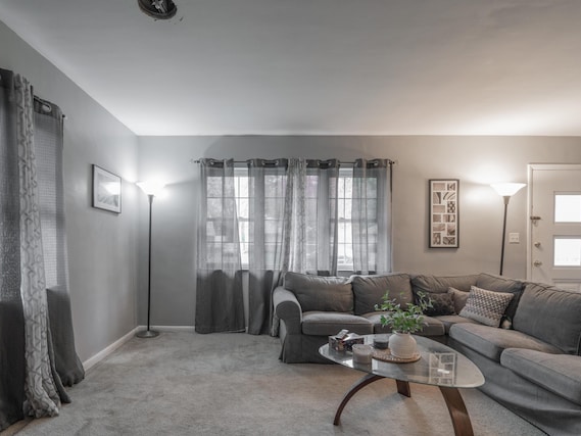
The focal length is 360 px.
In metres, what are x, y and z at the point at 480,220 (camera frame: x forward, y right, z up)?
(4.52, 2.42, -0.03)

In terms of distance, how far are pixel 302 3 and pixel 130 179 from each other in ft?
10.5

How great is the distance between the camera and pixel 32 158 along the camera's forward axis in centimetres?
245

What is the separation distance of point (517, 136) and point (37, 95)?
507cm

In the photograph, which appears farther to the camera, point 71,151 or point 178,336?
point 178,336

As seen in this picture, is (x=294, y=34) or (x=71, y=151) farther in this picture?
(x=71, y=151)

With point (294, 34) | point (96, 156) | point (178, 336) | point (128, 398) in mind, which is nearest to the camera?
point (294, 34)

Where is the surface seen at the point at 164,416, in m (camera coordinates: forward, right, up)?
(2.49, -0.85, -1.35)

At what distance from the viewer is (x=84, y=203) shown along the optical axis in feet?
11.0

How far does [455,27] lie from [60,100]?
3.01 metres

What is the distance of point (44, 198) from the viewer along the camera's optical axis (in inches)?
107

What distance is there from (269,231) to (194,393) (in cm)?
215

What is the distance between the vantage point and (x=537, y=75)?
2813 mm

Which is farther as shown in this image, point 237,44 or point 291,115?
point 291,115

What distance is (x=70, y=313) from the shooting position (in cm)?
291

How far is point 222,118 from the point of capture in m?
4.04

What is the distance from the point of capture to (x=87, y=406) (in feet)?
8.58

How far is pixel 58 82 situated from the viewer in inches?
117

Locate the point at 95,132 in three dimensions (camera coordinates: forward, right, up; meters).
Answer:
(3.56, -1.88, 0.83)

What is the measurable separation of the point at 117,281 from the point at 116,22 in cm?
278

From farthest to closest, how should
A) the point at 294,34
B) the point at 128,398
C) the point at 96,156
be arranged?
the point at 96,156 > the point at 128,398 > the point at 294,34

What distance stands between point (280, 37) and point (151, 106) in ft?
6.11

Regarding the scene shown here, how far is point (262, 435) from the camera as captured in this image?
225 cm
